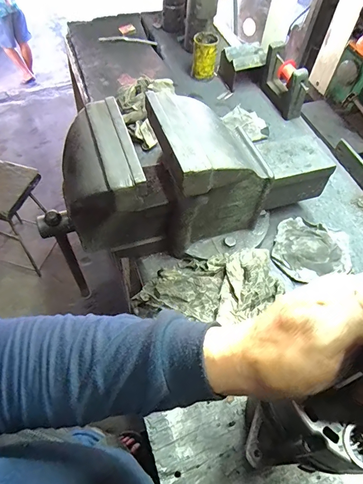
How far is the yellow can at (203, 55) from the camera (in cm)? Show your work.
Endpoints: (206, 31), (203, 80)
Actual span ≈ 15.3 cm
Span in the image = sqrt((206 - 203)^2 + (80 - 31)^2) = 49 px
Focal length ≈ 330 px
Distance = focal length * actual span / span in the image = 330 * 15.3 / 49 = 103.0 cm
